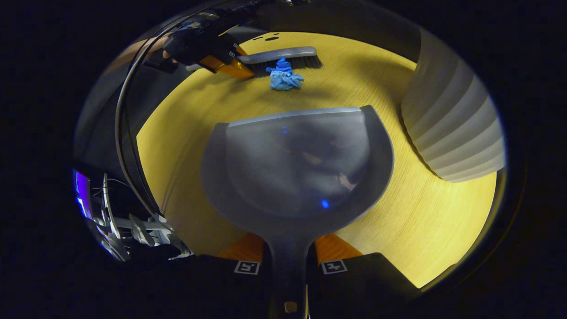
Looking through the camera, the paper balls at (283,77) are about 18.7 cm away.
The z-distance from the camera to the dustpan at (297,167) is 15.5 cm.
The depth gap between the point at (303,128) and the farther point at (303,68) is 5.2 cm.
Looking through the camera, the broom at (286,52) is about 17.8 cm away.
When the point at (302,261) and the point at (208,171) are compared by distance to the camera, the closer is the point at (302,261).
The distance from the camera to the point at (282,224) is 12.4 cm.
